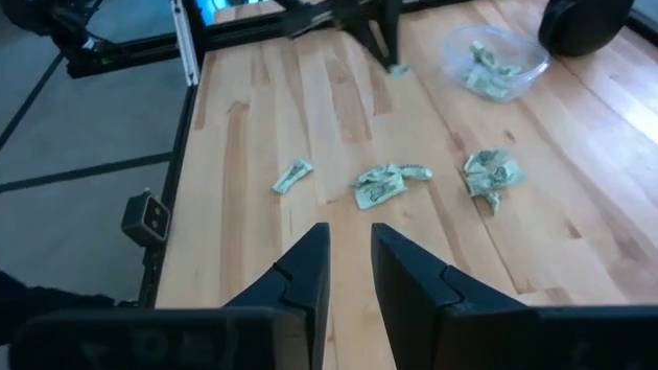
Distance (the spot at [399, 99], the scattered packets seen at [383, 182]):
16.6 cm
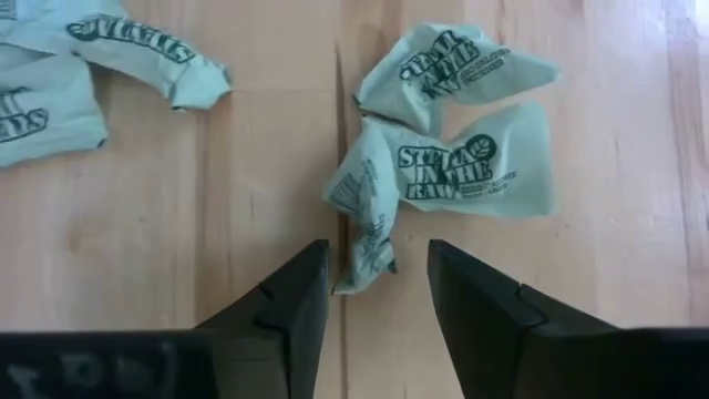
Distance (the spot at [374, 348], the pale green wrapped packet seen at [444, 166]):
6.0 cm
